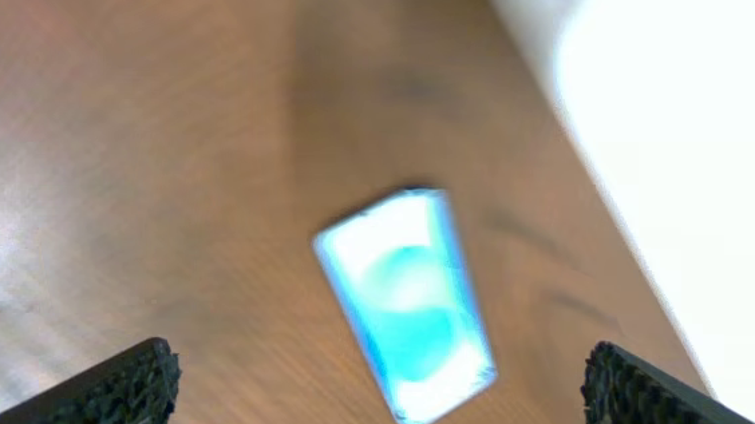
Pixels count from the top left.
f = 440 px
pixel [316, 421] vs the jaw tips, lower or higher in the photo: Lower.
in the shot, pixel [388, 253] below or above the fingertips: Above.
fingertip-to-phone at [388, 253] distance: 16.4 cm.
